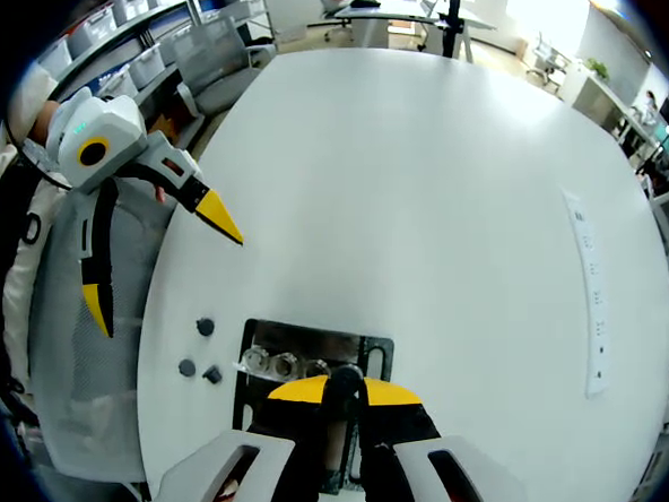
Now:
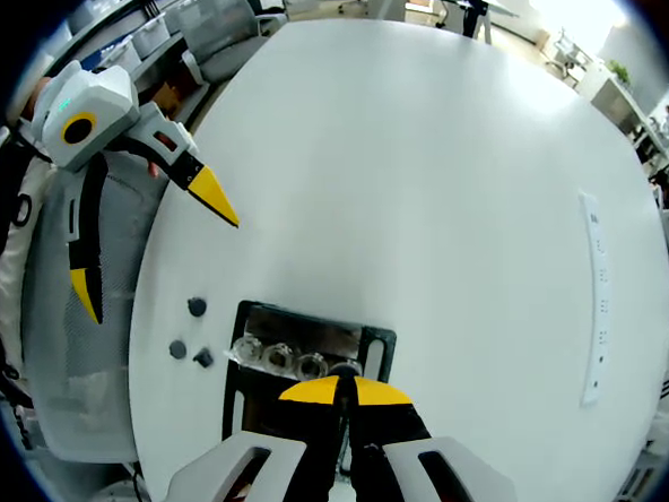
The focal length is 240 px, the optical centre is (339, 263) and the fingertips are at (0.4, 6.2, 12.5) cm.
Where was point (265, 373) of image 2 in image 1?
[272, 381]
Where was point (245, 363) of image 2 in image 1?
[253, 372]
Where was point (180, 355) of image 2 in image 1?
[189, 373]
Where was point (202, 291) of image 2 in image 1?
[210, 310]
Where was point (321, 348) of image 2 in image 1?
[324, 355]
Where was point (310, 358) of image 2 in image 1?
[314, 365]
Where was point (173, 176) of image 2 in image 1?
[181, 199]
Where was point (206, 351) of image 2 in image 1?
[215, 368]
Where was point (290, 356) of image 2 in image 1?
[296, 364]
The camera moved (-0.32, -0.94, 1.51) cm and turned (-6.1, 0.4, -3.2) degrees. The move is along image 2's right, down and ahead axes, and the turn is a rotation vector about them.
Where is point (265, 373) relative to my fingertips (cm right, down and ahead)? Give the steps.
Match in image 1: (272, 381)
Lens distortion: large, but it mostly cancels out here
Corrected for the turn = (272, 381) rotated by (6.1, -0.4, 3.2) degrees = (268, 347)
Disparity in y = 347 − 373 = -26 px
Pixels from centre = 347 − 263 = 84 px
Depth = (focal length × move down − pixels from centre × move ahead) / disparity = (240 × (-0.94) − 84 × 1.51) / (-26) = (-225.6 − 126.84) / (-26) = -352.44 / (-26) = 13.6 cm
Right of the camera ≈ -4.7 cm
Down from the camera ≈ 7.0 cm
From the fingertips = (right, down, depth) − fingertips = (-4.7, 7.0, 13.6) − (0.4, 6.2, 12.5) = (-5.1, 0.8, 1.1) cm
Would closing now pinch that exact spot? no
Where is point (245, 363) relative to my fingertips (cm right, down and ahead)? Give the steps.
Match in image 1: (253, 372)
Lens distortion: large, but it mostly cancels out here
Corrected for the turn = (253, 372) rotated by (6.1, -0.4, 3.2) degrees = (250, 338)
Disparity in y = 338 − 363 = -25 px
Pixels from centre = 338 − 263 = 75 px
Depth = (focal length × move down − pixels from centre × move ahead) / disparity = (240 × (-0.94) − 75 × 1.51) / (-25) = (-225.6 − 113.25) / (-25) = -338.85 / (-25) = 13.6 cm
Right of the camera ≈ -6.0 cm
Down from the camera ≈ 6.4 cm
From the fingertips = (right, down, depth) − fingertips = (-6.0, 6.4, 13.6) − (0.4, 6.2, 12.5) = (-6.4, 0.2, 1.1) cm
Would closing now pinch that exact spot? no
